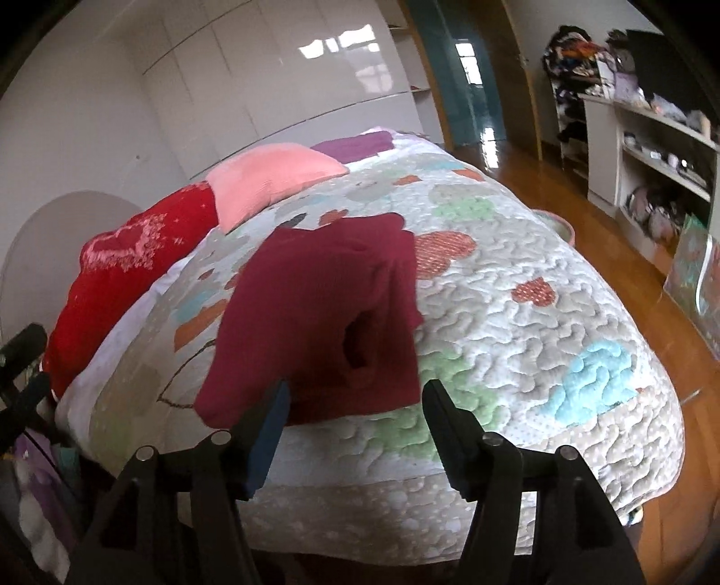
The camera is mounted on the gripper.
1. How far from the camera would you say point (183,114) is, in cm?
157.7 cm
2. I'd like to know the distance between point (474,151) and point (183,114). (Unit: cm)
280.6 cm
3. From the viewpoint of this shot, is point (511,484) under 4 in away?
yes
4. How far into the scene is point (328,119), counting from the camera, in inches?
70.3 in
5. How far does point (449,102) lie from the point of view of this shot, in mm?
2220 mm
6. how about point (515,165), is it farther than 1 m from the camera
yes
